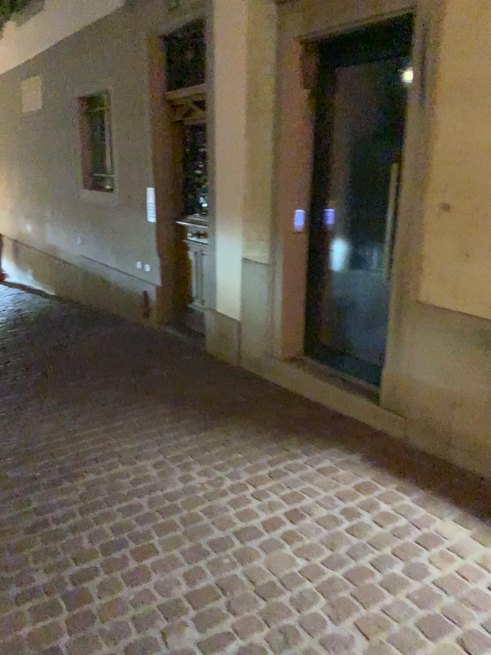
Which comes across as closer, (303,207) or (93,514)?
(93,514)

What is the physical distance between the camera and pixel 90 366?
14.7 feet

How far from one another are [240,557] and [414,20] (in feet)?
8.19

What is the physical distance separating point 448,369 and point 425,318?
0.27 meters

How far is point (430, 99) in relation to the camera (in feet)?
8.89

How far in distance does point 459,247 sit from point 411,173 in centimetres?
48

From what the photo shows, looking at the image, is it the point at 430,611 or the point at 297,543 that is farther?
the point at 297,543

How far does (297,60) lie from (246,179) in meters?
0.86

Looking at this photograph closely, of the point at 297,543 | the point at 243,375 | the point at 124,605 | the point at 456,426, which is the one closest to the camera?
the point at 124,605

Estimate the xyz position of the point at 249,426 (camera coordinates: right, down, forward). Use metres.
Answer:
(0.02, 0.54, 3.33)

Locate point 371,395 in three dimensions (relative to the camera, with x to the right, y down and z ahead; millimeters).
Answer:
(704, 378, 3375)

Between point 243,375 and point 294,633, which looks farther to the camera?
point 243,375

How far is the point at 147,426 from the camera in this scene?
3.38 m

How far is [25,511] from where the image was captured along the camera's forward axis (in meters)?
2.57

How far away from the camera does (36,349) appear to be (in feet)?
16.4

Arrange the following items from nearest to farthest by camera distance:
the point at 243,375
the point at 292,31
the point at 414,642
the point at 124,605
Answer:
the point at 414,642
the point at 124,605
the point at 292,31
the point at 243,375

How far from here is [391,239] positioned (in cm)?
312

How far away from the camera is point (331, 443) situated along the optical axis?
308cm

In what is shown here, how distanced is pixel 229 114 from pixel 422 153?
1814 mm

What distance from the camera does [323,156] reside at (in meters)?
3.58

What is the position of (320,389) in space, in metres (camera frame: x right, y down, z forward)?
(0.46, 0.38, 3.68)

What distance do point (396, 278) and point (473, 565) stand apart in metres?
1.42

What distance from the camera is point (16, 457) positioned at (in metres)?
3.10
